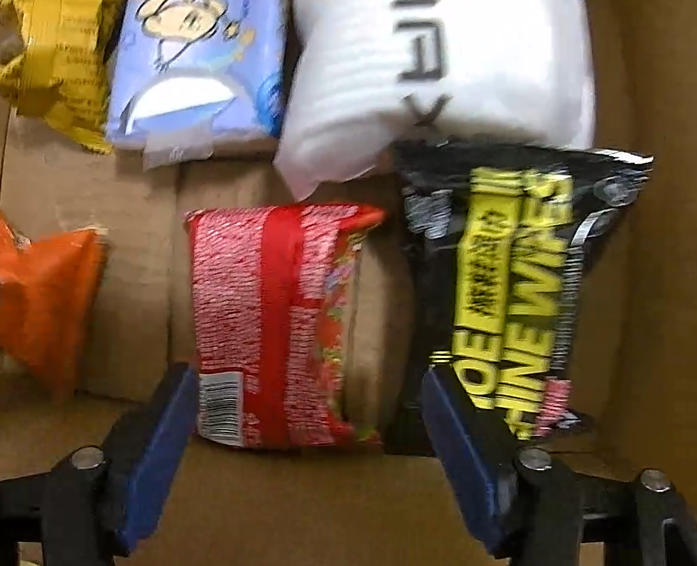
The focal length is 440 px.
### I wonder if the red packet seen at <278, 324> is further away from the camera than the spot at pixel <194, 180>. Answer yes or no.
no

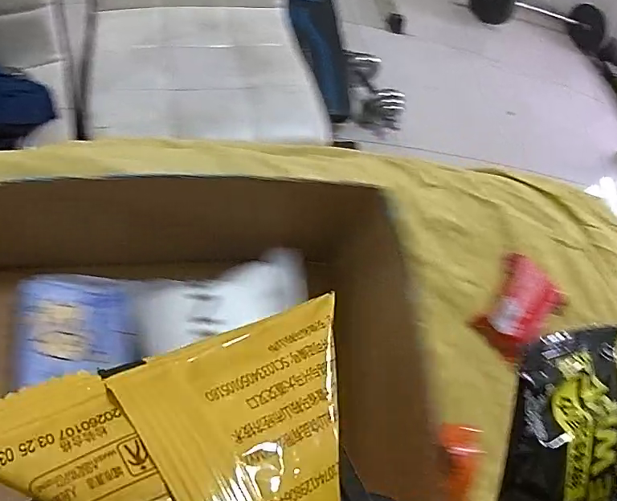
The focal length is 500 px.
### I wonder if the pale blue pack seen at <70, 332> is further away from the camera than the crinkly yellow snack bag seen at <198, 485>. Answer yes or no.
yes

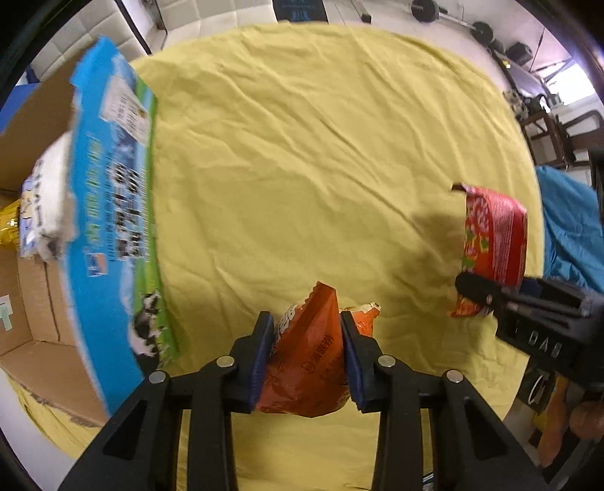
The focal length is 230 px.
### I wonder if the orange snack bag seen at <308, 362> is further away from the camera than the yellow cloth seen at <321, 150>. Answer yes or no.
no

